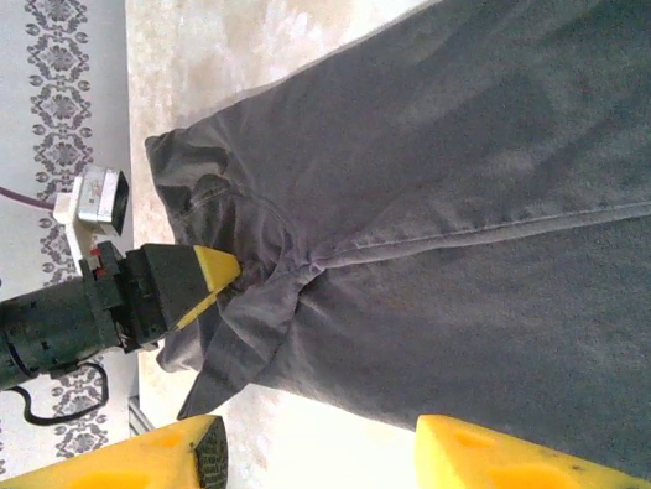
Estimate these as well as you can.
Which is at a greater distance from the camera, point <516, 447> or point <436, 372>?
Point <436, 372>.
What's the depth of point <418, 375> in this frame?
0.27 m.
Can you see whether point <433, 308> or point <421, 451> is farther from the camera?
Point <433, 308>.
camera to point <490, 447> distance pls
0.08 m.
Along the viewing direction, how far away is point <553, 389>?
0.21 m.
